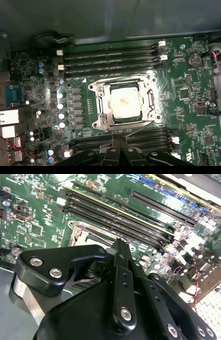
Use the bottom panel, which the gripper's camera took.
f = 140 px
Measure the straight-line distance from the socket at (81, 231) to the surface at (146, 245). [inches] As the crow flies, the socket at (81, 231) to the surface at (146, 245) is 4 inches.
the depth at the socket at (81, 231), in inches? The estimated depth of the socket at (81, 231) from the camera is 7 inches.
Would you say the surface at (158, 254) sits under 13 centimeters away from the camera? No
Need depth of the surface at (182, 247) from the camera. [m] The surface at (182, 247) appears at a camera distance of 0.19 meters.
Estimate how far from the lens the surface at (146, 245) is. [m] The z-distance from the camera to the surface at (146, 245) is 0.19 meters.
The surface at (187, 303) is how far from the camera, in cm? The surface at (187, 303) lies at roughly 21 centimeters from the camera.
